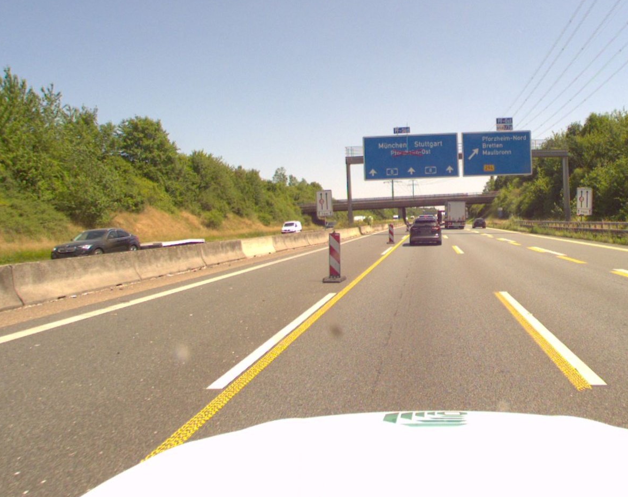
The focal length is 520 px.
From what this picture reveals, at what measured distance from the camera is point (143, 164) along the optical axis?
2900 inches

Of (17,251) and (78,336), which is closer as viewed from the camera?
(78,336)

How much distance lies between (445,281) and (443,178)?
3814cm

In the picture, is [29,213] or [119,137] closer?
[29,213]

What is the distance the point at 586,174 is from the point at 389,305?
5117 cm

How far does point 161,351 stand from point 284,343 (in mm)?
1414

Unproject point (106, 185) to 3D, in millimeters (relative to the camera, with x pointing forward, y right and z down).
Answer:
(55191, -19230, -6232)

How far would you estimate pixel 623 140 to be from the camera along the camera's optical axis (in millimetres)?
48785

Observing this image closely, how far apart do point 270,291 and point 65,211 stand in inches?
1840

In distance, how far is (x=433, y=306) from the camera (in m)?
8.88

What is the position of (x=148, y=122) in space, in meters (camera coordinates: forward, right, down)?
(76.48, -21.65, -17.20)

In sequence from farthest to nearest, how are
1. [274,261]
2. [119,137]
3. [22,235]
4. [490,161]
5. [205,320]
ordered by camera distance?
1. [119,137]
2. [490,161]
3. [22,235]
4. [274,261]
5. [205,320]

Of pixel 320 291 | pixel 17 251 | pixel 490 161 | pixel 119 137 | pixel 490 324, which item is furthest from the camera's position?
pixel 119 137

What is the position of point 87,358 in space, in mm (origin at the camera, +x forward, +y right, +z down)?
(6668, -2455, 1207)

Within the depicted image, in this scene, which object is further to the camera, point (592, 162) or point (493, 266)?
point (592, 162)

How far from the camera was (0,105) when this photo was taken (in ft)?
168

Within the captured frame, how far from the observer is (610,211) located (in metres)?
39.8

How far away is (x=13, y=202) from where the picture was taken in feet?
148

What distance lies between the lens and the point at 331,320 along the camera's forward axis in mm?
8076

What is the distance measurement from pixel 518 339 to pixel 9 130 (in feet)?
167

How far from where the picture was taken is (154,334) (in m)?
7.82

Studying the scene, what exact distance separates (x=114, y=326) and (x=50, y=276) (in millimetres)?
4249

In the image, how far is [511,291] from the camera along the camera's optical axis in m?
10.2
